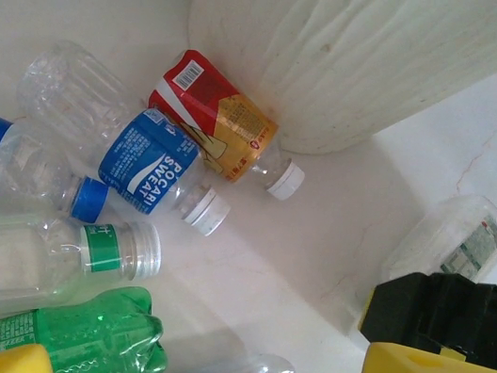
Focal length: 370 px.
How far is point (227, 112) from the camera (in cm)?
26.5
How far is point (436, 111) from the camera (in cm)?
41.3
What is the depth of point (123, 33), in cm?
31.7
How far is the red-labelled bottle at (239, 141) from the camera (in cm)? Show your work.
Physical size ≈ 12.9 cm
Endpoints: (166, 73), (293, 191)
Size in pixels = √((293 - 166)² + (191 - 73)²) = 173 px
Distance from the camera = focal length × physical size / size in pixels = 370 × 12.9 / 173 = 27.6 cm
